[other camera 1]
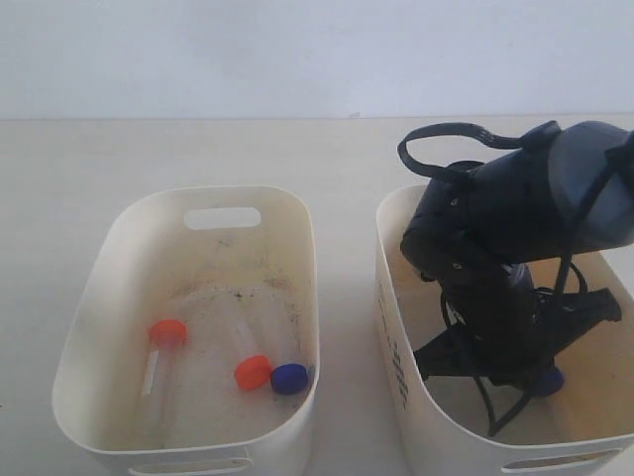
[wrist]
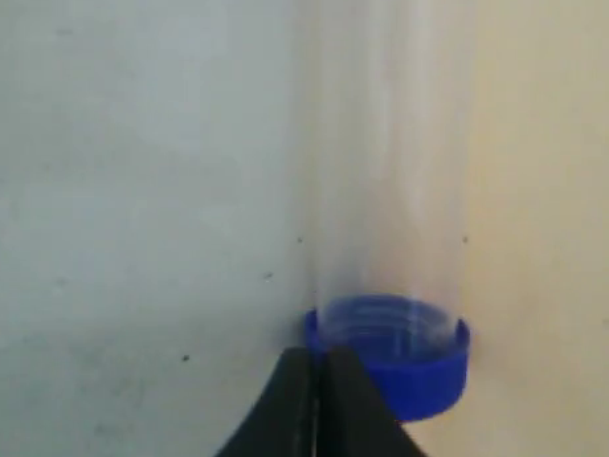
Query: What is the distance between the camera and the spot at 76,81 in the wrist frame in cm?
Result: 10.8 centimetres
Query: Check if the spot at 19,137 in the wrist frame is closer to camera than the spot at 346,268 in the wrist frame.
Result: yep
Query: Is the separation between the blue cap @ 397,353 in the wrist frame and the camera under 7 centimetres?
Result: nope
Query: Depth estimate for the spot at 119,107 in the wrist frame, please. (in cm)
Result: 11.1 centimetres
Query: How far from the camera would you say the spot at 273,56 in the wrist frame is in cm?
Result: 11.9 centimetres
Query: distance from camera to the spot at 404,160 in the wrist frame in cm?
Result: 12.5 centimetres
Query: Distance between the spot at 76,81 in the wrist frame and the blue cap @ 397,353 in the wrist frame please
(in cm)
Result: 7.4 centimetres
